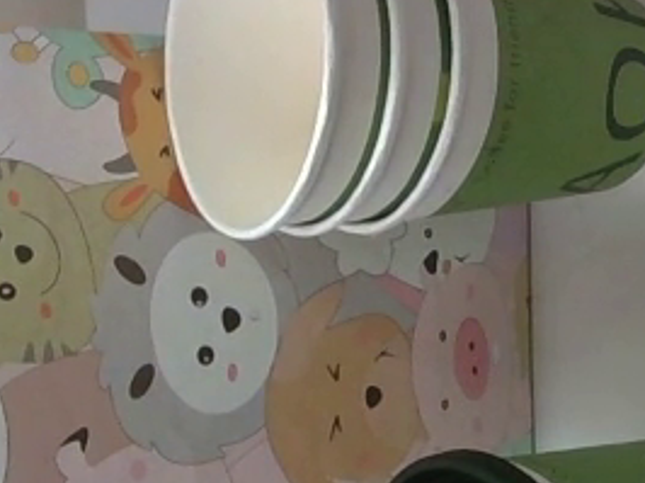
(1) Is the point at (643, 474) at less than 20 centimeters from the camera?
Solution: nope
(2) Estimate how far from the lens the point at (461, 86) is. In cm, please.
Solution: Depth: 23 centimeters.
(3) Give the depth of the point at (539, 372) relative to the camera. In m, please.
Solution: Depth: 0.35 meters.
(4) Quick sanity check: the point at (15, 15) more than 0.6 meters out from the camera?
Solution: yep
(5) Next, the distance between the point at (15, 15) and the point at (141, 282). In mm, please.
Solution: The distance is about 571 millimeters.
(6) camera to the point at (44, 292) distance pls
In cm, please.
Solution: That's 25 centimeters.
